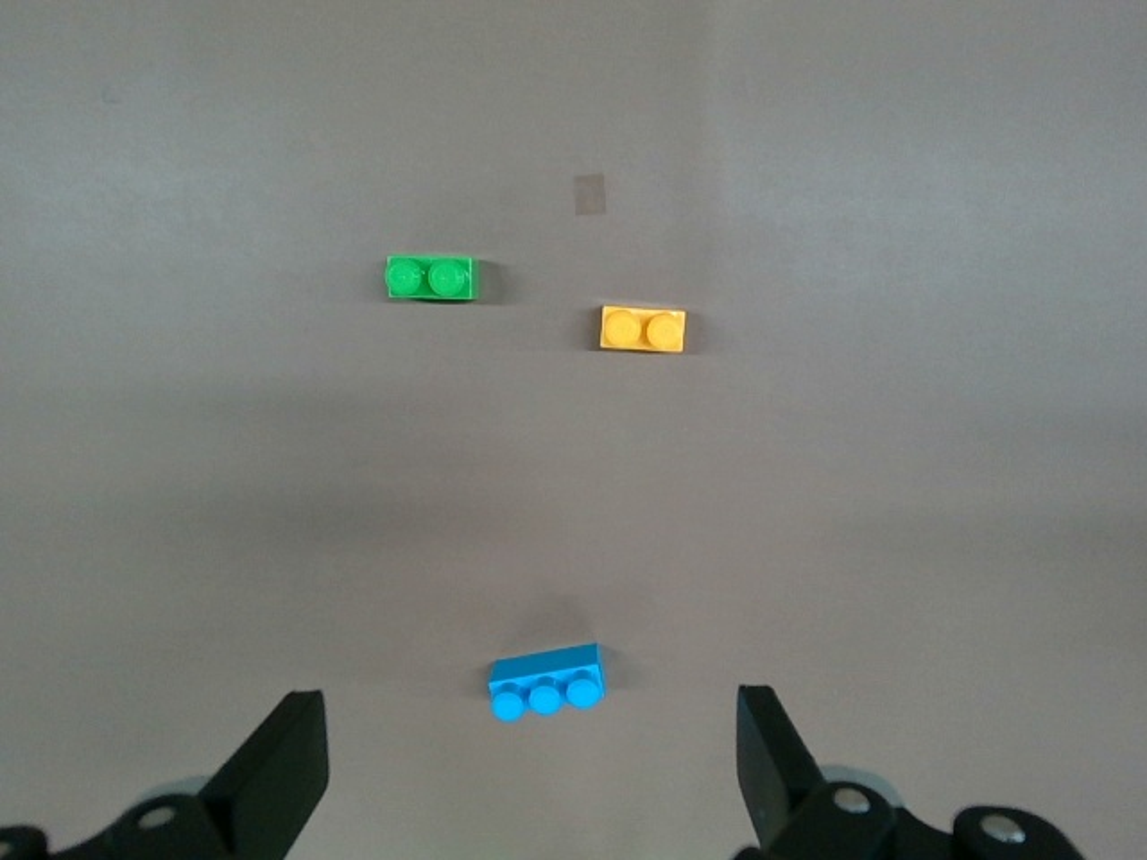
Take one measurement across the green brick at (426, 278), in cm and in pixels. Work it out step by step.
True span: about 6.7 cm
Opposite edges: (386, 278), (479, 278)
Span in the image = 479 - 386 = 93 px
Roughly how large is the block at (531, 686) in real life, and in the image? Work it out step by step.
True span: about 10.0 cm
Opposite edges: (489, 694), (605, 673)
Span in the image = sqrt((605 - 489)^2 + (694 - 673)^2) = 118 px
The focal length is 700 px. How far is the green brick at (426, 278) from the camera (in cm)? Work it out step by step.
Distance = focal length * true span / span in the image = 700 * 6.7 / 93 = 50.4 cm
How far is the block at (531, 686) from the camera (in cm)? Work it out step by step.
Distance = focal length * true span / span in the image = 700 * 10.0 / 118 = 59.3 cm
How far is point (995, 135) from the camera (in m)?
0.527
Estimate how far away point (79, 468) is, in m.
0.587
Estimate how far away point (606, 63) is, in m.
0.520
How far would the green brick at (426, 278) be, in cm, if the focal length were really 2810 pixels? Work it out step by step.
Distance = focal length * true span / span in the image = 2810 * 6.7 / 93 = 202.4 cm
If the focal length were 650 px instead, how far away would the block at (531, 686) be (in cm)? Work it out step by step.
Distance = focal length * true span / span in the image = 650 * 10.0 / 118 = 55.1 cm
